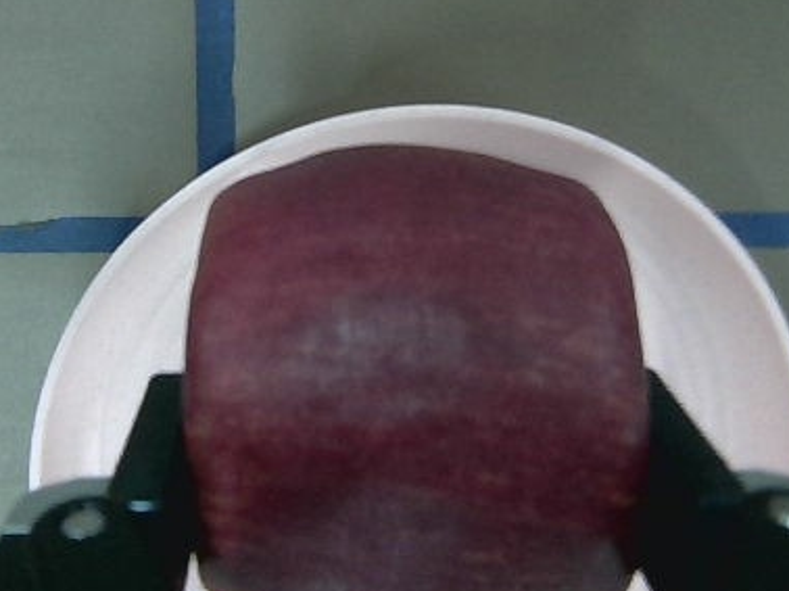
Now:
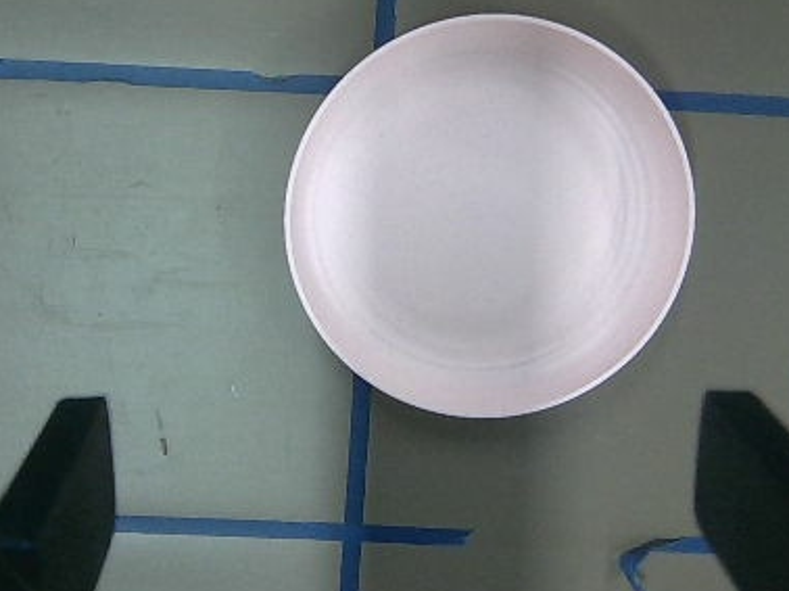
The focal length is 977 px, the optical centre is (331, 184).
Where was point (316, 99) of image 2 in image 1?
[95, 259]
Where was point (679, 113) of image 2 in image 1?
[769, 251]
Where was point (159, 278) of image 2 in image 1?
out of view
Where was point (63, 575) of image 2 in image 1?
on the gripper
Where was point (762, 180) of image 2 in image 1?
out of view
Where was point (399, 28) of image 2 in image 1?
[241, 124]
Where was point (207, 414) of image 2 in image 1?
out of view
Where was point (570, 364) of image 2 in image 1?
out of view
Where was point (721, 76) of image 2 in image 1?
out of view
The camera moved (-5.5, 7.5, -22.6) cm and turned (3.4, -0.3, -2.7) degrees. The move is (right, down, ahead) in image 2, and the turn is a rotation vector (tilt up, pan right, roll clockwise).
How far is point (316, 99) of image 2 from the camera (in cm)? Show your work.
Match in image 1: (95, 259)
Lens distortion: small
With the camera's turn undone = (95, 259) rotated by (-3.4, 0.3, 2.7) degrees = (94, 306)
Parallax in x = 94 - 316 = -222 px
Pixels from centre = 94 - 331 = -237 px
Depth = (focal length * move right - pixels from centre * move ahead) / parallax = (977 * (-5.5) - (-237) * (-22.6)) / (-222) = (-5373.5 - 5356.2) / (-222) = -10729.7 / (-222) = 48.3 cm
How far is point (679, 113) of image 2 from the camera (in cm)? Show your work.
Match in image 1: (769, 251)
Lens distortion: small
With the camera's turn undone = (769, 251) rotated by (-3.4, 0.3, 2.7) degrees = (773, 331)
Parallax in y = 331 - 113 = 218 px
Pixels from centre = 331 - 184 = 147 px
Depth = (focal length * move down - pixels from centre * move ahead) / parallax = (977 * 7.5 - 147 * (-22.6)) / 218 = (7327.5 - (-3322.2)) / 218 = 10649.7 / 218 = 48.9 cm
